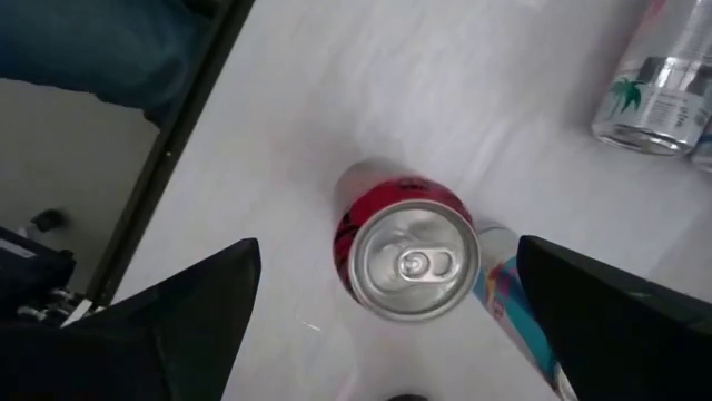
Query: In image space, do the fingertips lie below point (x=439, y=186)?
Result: yes
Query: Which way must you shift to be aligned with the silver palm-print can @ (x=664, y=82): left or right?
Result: right
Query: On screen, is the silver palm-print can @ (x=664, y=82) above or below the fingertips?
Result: above
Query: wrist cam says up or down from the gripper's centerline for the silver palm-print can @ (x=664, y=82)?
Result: up
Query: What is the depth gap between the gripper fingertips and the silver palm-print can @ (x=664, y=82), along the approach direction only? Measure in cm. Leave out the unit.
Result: 13.5
